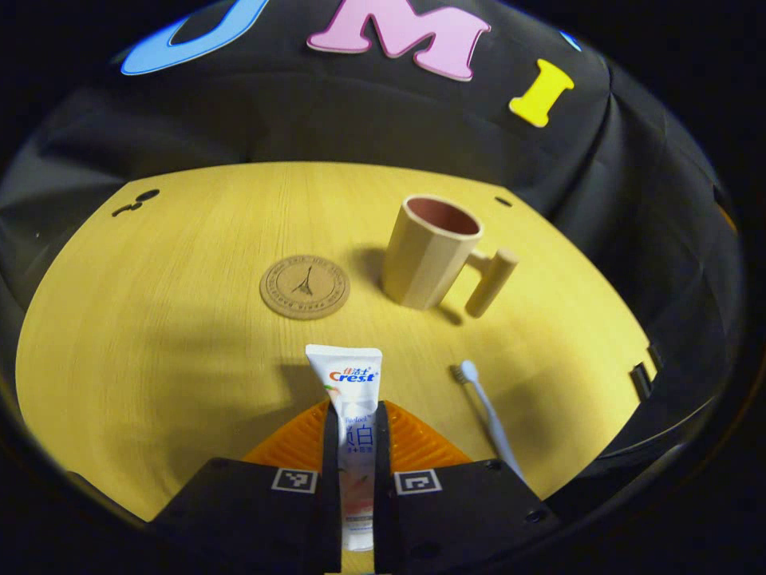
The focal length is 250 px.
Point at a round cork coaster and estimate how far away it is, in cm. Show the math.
Pixel: (306, 284)
Endpoints: (260, 287), (349, 287)
Apparent size = 349 − 260 = 89 px
True size ≈ 9.2 cm
Depth = focal length × true size ÷ apparent size = 250 × 9.2 ÷ 89 = 25.8 cm
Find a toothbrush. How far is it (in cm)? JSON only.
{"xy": [465, 372], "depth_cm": 20.6}
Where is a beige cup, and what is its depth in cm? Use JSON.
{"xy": [436, 232], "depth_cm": 19.1}
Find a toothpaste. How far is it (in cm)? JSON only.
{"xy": [348, 366], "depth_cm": 12.7}
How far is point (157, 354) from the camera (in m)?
0.168
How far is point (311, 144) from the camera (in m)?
0.465
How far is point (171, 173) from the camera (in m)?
0.414
